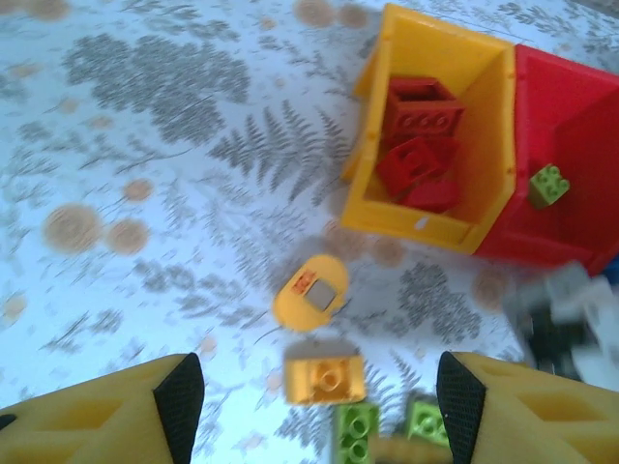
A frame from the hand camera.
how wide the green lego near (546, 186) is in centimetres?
~3.7 centimetres
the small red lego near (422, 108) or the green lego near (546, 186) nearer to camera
the small red lego
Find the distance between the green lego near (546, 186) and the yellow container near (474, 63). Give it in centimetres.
~13.7 centimetres
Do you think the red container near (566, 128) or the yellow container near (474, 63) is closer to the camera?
the yellow container
